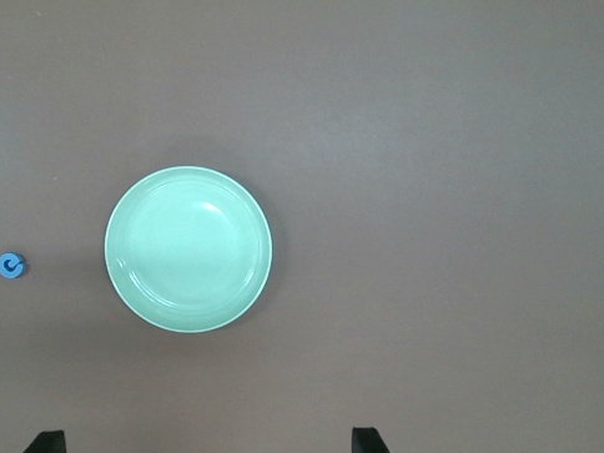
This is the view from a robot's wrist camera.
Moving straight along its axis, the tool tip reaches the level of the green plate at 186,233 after 17.1 inches.
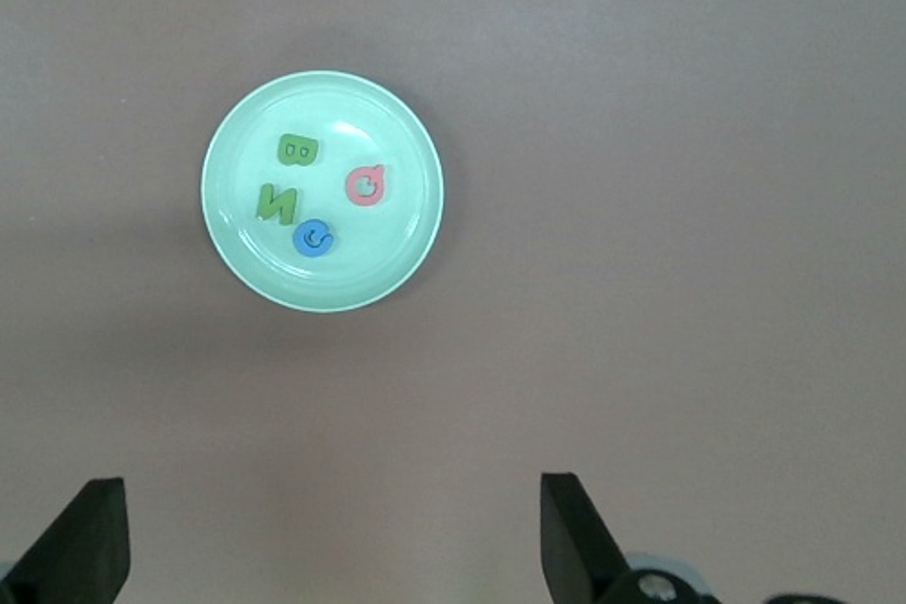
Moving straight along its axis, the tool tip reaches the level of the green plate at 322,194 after 17.2 inches.
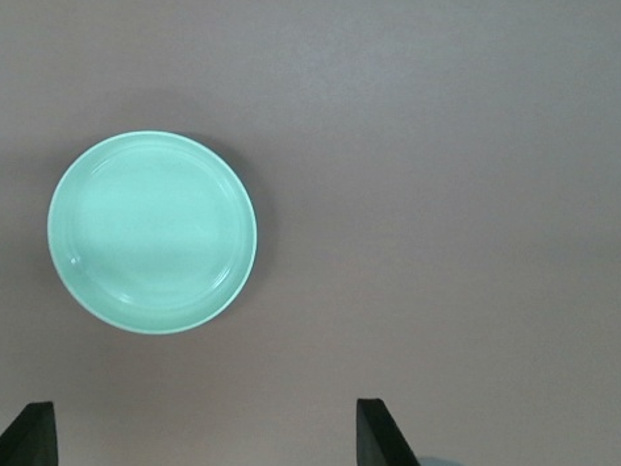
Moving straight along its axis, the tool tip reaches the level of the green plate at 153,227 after 13.5 inches.
